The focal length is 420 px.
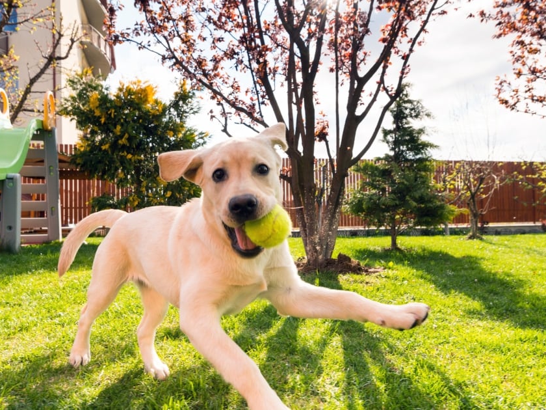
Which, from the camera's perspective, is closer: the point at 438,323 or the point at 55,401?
the point at 55,401

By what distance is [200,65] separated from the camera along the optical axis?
715 cm

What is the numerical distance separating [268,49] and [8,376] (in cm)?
570

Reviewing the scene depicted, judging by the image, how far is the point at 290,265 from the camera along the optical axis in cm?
268

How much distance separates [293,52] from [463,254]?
5635mm

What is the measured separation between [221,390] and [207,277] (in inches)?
33.6

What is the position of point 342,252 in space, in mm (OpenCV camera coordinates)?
(1488, 1011, 9100)

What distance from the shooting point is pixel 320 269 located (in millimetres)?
6627

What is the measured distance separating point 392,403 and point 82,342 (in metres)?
2.23

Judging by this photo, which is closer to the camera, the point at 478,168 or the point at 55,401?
the point at 55,401

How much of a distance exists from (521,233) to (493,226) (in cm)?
105

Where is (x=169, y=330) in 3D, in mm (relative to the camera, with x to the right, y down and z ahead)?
(-981, 1195, 3943)

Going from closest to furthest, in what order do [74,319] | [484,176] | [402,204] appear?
[74,319] → [402,204] → [484,176]

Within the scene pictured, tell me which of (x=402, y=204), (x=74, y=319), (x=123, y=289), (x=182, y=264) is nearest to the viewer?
(x=182, y=264)

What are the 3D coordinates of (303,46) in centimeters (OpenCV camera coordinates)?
(46, -245, 655)

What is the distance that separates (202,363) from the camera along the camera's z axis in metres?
3.16

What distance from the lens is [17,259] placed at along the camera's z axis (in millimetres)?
6884

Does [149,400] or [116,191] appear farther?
[116,191]

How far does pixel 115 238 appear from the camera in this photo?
3178 millimetres

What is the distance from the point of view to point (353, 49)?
672 cm

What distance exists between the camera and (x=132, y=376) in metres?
2.91

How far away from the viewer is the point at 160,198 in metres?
9.71

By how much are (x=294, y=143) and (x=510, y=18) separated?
6537mm
